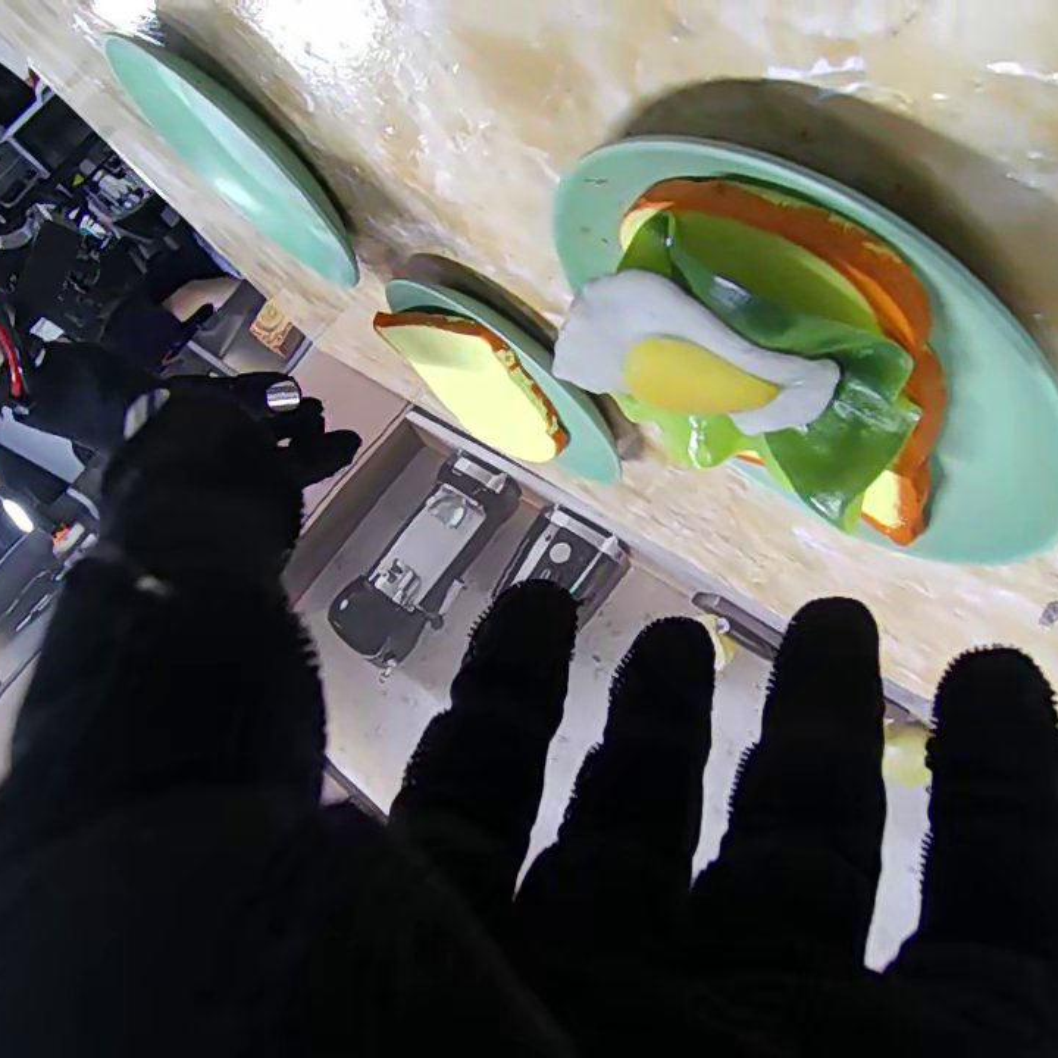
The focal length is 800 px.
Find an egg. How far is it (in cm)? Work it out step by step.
Position in the image: (686, 368)
Edge pixels: (567, 317), (835, 389)
Size in the image = sqrt((835 - 567)**2 + (389 - 317)**2) = 278 px
Physical size ~ 7.7 cm
Depth = focal length * physical size / size in the image = 800 * 7.7 / 278 = 22.2 cm
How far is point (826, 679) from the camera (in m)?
0.13
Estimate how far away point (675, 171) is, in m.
0.21
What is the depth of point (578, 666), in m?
0.69
